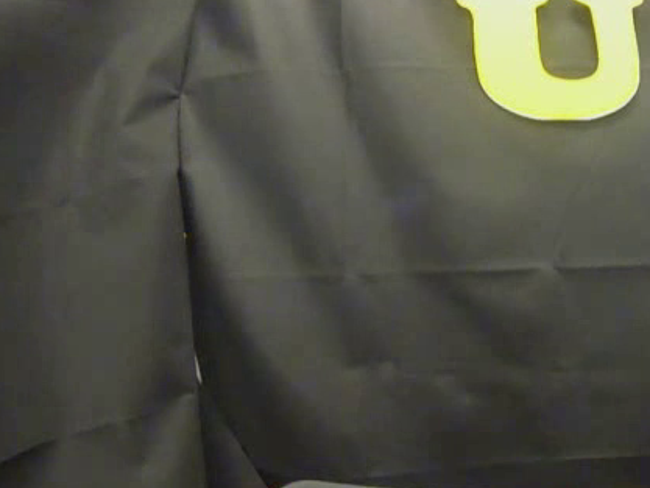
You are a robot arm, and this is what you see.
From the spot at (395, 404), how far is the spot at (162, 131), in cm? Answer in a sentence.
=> As the crow flies, the spot at (395, 404) to the spot at (162, 131) is 64.6 centimetres.
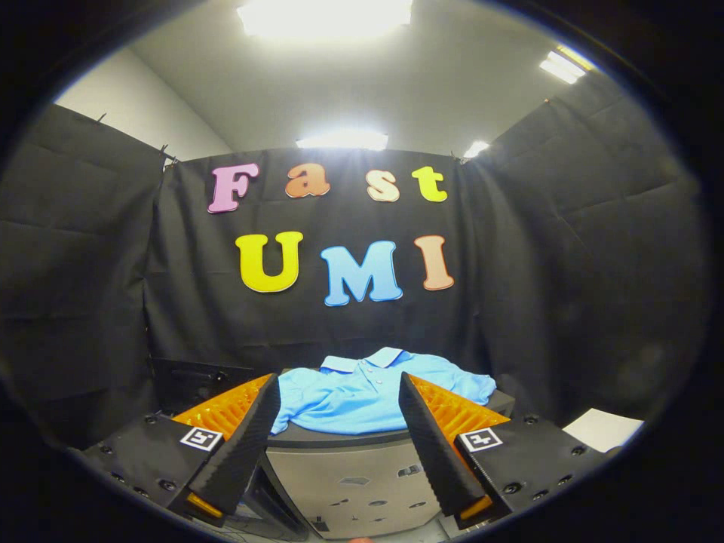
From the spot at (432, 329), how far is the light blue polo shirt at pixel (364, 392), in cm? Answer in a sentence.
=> As the crow flies, the spot at (432, 329) to the light blue polo shirt at pixel (364, 392) is 79.0 centimetres.
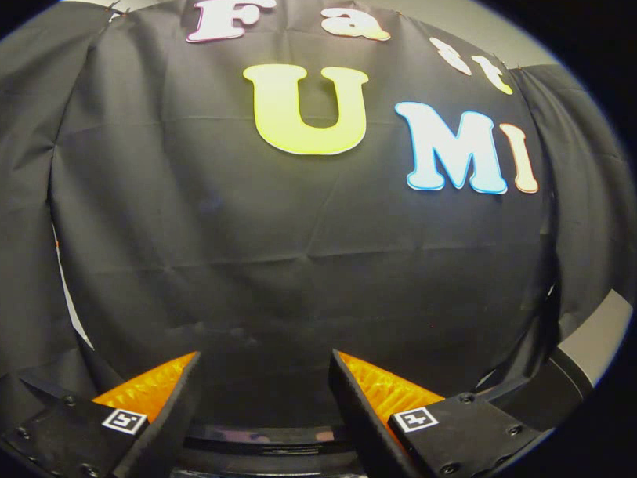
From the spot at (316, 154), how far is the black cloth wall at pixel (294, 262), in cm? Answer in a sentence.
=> As the crow flies, the spot at (316, 154) to the black cloth wall at pixel (294, 262) is 30.6 centimetres.
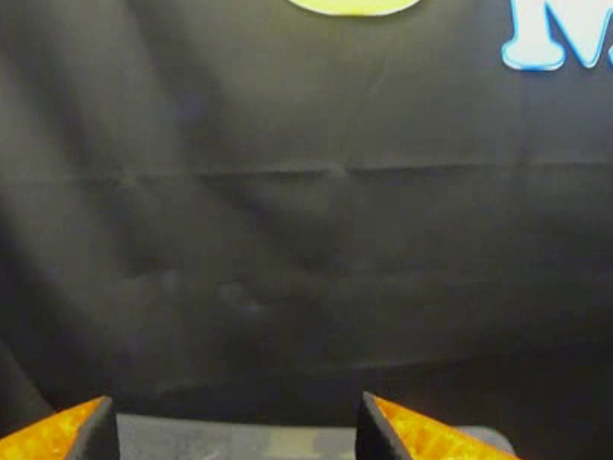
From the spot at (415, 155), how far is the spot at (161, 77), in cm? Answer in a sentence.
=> As the crow flies, the spot at (415, 155) to the spot at (161, 77) is 41.5 centimetres.
